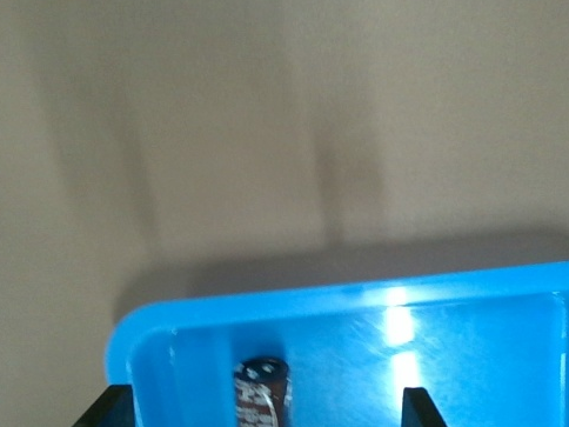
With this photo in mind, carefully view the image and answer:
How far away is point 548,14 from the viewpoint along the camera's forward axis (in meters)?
0.213

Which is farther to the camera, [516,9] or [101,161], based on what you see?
[101,161]

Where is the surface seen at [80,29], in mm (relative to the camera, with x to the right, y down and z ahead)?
(-100, -89, 229)

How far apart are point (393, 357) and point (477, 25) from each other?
0.566 ft

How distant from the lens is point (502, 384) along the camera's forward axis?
243mm

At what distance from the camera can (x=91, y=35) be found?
229 mm

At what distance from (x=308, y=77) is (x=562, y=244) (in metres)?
0.156

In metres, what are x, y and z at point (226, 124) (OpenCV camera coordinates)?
(-0.029, -0.044, 0.232)

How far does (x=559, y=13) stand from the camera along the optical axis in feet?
0.697

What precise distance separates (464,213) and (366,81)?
0.273 feet

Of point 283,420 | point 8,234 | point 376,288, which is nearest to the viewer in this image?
point 376,288

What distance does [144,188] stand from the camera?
24.1 cm

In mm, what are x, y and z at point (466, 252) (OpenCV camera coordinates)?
(95, 20, 235)

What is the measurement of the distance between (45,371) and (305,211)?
7.07 inches

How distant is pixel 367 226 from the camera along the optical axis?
23.6cm

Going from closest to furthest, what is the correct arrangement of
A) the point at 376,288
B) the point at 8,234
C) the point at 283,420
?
1. the point at 376,288
2. the point at 283,420
3. the point at 8,234

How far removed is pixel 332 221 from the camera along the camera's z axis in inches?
9.33

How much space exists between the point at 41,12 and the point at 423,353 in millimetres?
261

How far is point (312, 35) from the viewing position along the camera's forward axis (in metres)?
0.222

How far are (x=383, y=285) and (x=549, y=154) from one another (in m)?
0.107

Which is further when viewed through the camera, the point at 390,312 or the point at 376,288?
the point at 390,312

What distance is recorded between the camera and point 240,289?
247mm

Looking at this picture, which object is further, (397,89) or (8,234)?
(8,234)
